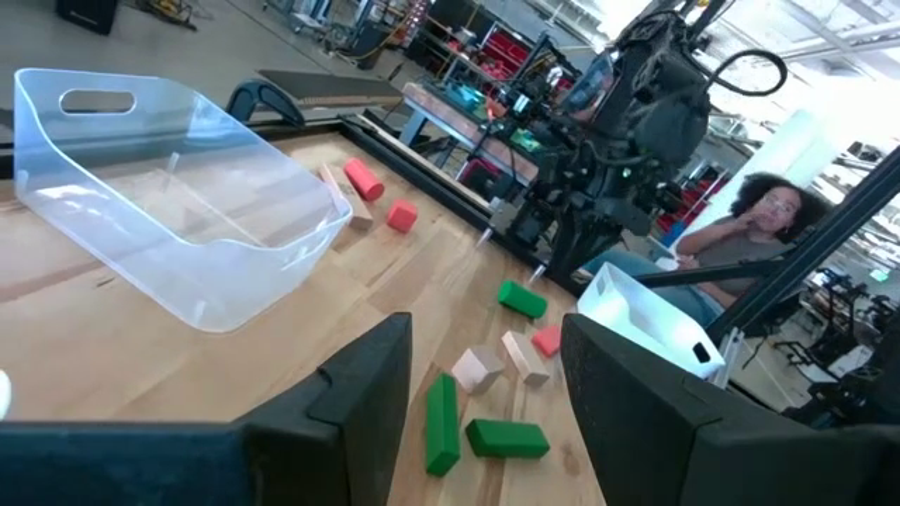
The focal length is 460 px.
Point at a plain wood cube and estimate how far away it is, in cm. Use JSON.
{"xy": [476, 370], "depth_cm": 40.3}
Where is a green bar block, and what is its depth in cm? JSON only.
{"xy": [501, 440], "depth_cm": 35.7}
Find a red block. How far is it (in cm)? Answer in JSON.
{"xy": [404, 212], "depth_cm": 60.3}
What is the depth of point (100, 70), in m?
2.465
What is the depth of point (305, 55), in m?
4.904
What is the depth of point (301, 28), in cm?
547.5
